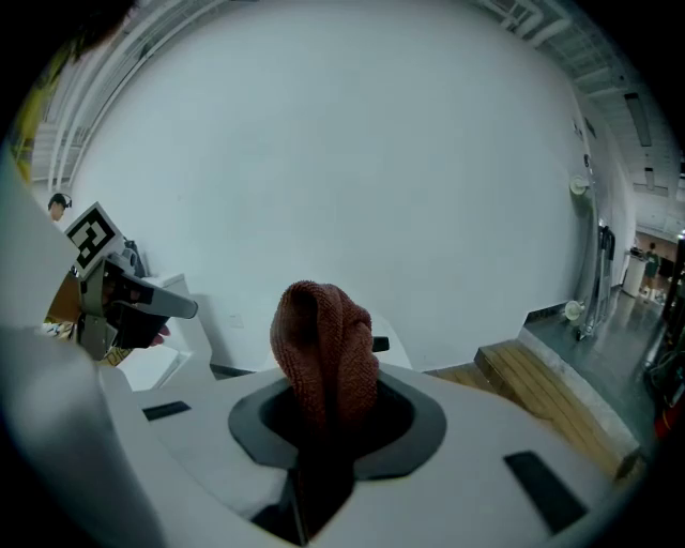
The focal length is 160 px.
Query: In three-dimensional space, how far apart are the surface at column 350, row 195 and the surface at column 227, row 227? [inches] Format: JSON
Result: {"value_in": 19.9}
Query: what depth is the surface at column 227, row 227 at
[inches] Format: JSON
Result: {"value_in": 22.2}
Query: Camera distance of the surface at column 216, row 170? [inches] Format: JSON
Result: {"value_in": 19.0}
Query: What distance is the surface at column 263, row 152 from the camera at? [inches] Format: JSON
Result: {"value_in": 18.5}
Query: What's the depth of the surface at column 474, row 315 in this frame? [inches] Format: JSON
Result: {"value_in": 25.4}
